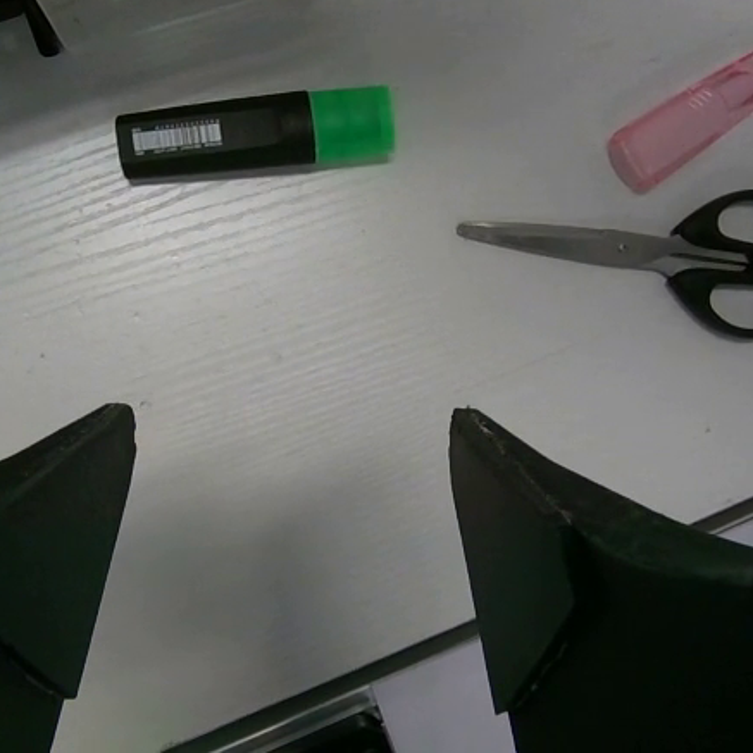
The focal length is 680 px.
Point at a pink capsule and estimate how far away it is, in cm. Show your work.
Pixel: (696, 118)
Edge pixels: (681, 92), (717, 141)
Size in pixels = sqrt((717 - 681)**2 + (141 - 92)**2) = 61 px
True size ~ 2.6 cm
Depth = focal length * true size / size in pixels = 680 * 2.6 / 61 = 29.0 cm
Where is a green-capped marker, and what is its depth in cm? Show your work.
Pixel: (259, 135)
Edge pixels: (117, 144), (393, 121)
Size in pixels = sqrt((393 - 117)**2 + (144 - 121)**2) = 277 px
True size ~ 10.4 cm
Depth = focal length * true size / size in pixels = 680 * 10.4 / 277 = 25.5 cm
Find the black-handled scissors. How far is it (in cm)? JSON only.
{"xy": [671, 254], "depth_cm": 28.7}
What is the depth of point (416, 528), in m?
0.28
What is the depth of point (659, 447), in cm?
29.3
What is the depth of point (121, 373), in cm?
26.2
